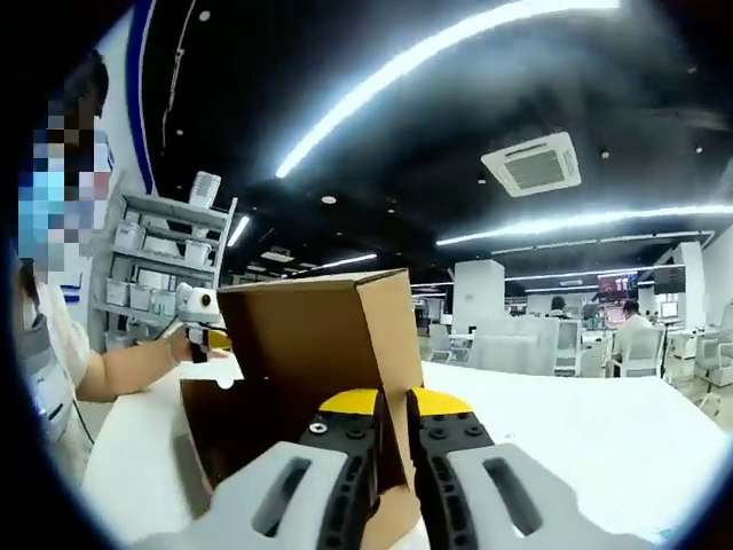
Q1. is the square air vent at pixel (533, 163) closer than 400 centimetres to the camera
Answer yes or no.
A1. yes

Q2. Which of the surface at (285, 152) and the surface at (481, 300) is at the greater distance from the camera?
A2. the surface at (481, 300)

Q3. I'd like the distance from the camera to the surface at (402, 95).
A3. 163 centimetres

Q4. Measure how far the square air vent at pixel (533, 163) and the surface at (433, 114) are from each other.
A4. 109 centimetres

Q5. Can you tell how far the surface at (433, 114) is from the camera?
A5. 180 centimetres

